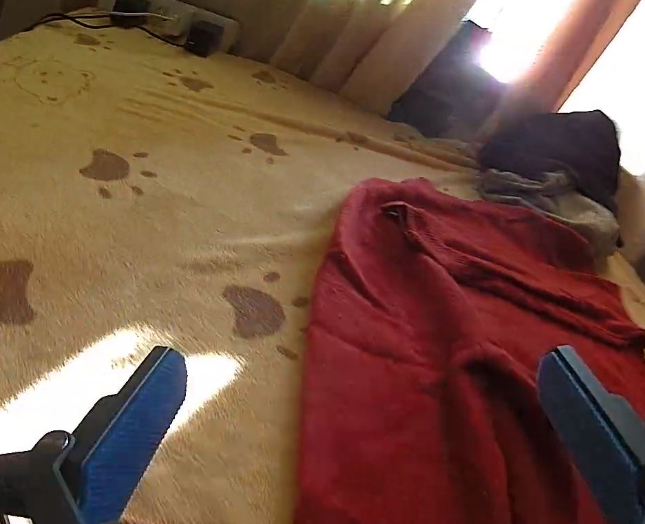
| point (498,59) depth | 62.8 cm |
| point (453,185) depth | 59.1 cm |
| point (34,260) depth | 19.6 cm |
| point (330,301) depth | 26.9 cm |
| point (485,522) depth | 17.8 cm |
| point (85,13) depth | 48.2 cm |
